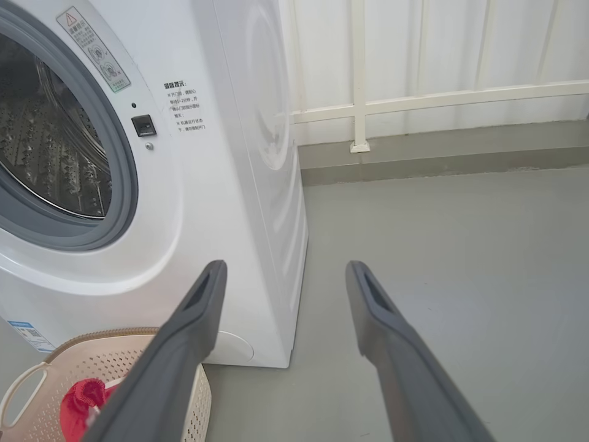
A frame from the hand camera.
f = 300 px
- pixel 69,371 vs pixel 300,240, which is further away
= pixel 300,240
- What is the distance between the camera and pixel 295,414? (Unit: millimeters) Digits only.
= 455
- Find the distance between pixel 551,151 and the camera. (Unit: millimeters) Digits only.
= 928
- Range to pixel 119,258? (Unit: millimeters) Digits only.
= 420
